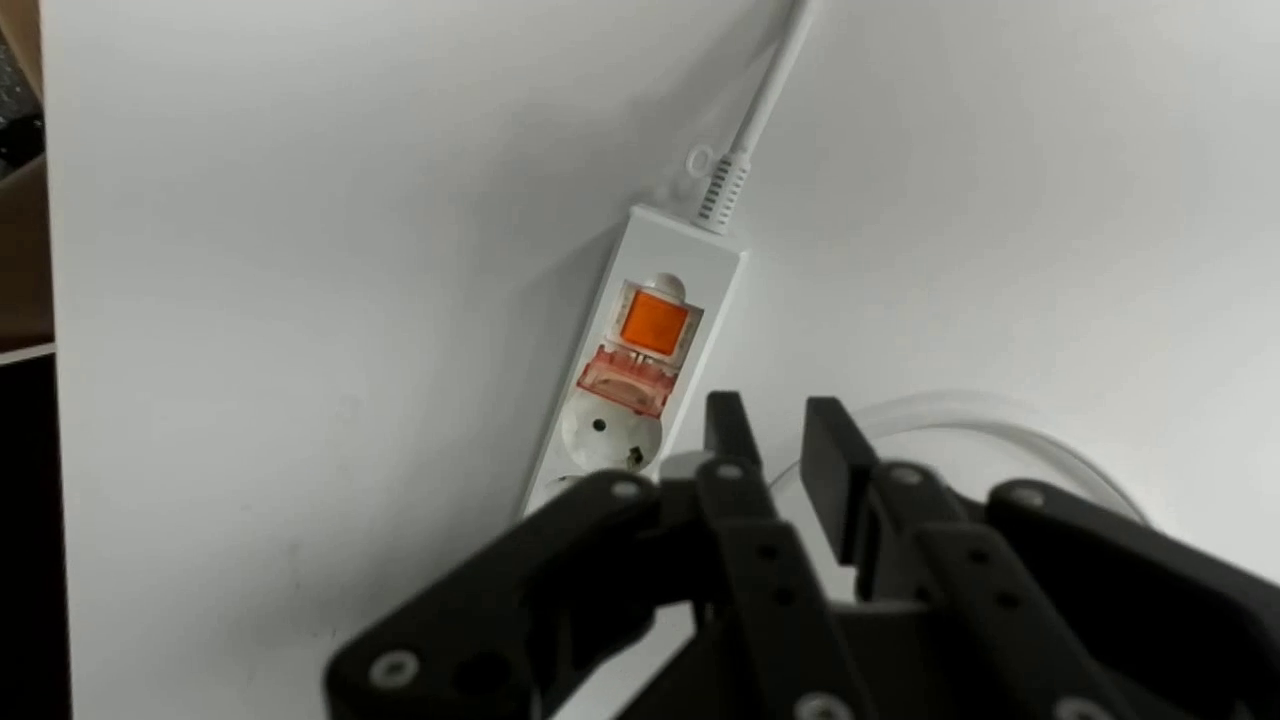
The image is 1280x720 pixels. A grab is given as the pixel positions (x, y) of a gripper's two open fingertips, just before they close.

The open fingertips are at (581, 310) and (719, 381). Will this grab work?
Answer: Yes

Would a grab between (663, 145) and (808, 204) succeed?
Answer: No

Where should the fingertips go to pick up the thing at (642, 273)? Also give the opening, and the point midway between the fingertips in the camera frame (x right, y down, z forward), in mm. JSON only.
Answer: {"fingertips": [[579, 297], [734, 359]], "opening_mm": 71, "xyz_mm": [5, -15, 311]}

